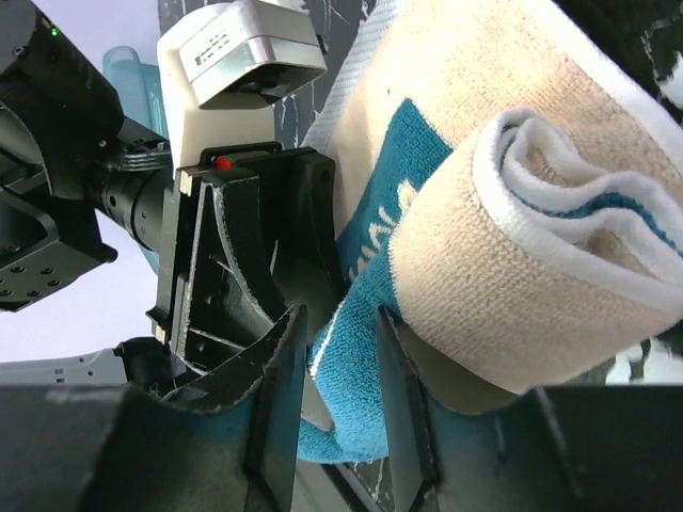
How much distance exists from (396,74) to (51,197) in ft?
0.621

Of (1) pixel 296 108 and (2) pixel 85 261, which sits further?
(1) pixel 296 108

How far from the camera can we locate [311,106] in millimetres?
287

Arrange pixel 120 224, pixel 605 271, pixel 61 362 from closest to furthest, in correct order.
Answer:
1. pixel 605 271
2. pixel 120 224
3. pixel 61 362

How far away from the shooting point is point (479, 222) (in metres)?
0.105

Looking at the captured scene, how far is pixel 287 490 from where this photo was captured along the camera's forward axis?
0.096 m

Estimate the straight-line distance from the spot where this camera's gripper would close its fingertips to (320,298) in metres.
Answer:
0.066

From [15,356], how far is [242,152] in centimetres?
76.7

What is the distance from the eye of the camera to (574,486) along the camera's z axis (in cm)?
2.9

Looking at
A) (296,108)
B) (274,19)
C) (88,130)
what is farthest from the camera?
(296,108)

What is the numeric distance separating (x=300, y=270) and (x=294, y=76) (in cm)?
9.4

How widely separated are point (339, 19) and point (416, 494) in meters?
0.251

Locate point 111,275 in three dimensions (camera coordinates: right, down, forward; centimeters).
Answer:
(-43.2, 2.8, 76.5)

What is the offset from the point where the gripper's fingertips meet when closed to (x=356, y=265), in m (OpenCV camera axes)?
(0.007, -0.017, 0.053)

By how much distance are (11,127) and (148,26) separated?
59.2 centimetres

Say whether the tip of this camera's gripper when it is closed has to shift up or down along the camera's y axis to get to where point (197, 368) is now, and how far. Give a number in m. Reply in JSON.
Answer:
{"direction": "down", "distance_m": 0.032}

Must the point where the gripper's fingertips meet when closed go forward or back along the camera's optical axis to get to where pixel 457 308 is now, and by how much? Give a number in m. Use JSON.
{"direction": "back", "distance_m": 0.036}

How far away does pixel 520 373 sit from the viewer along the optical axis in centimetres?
11.7

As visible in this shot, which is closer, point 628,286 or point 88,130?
point 628,286

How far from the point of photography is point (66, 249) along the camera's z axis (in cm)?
22.2

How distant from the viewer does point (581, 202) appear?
4.28 inches

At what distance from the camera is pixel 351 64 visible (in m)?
0.211

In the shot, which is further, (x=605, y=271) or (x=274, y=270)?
(x=274, y=270)

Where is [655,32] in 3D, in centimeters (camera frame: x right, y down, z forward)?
(8.9, -6.6, 11.9)

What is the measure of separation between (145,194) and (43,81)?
5.9 cm

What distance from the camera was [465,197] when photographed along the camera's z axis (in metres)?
0.108

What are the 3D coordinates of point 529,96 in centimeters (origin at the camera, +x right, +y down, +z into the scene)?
(5.8, -5.2, 13.1)
